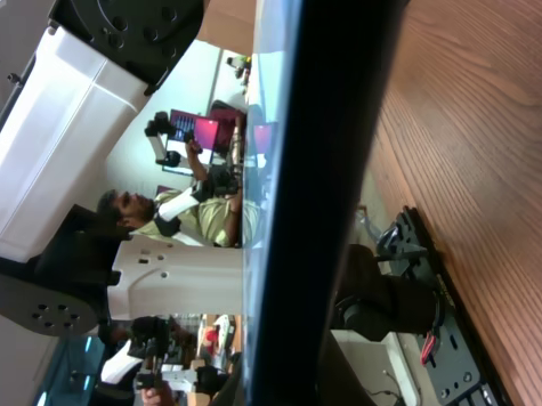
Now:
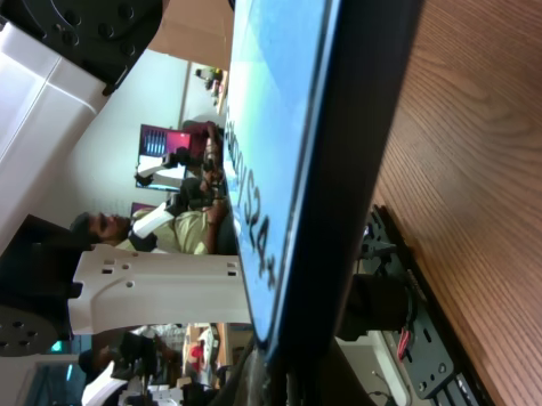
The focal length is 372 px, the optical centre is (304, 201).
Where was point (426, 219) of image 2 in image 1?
[459, 225]
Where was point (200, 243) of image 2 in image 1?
[221, 231]
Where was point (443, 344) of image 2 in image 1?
[470, 353]
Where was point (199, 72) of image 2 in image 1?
[230, 60]
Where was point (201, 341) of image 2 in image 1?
[217, 326]
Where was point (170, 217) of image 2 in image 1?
[195, 202]
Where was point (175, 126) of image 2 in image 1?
[203, 112]
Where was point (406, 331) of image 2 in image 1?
[432, 336]
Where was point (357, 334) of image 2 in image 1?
[382, 335]
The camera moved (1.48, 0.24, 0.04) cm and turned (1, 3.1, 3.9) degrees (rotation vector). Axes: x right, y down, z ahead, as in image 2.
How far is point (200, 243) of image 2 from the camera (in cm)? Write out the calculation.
Same point in image 1: (221, 231)
Lens distortion: small
Without the rotation = (221, 231) rotated by (-1, -3.1, -3.9) degrees = (202, 244)
Parallax in x = 202 − 200 = 2 px, too small to triangulate
Depth by eye ≈ 172.8 cm
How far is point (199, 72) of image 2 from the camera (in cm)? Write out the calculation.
Same point in image 1: (230, 60)
Lens distortion: small
Without the rotation = (230, 60) rotated by (-1, -3.1, -3.9) degrees = (200, 72)
Parallax in x = 200 − 199 = 1 px, too small to triangulate
Depth by eye ≈ 352.2 cm
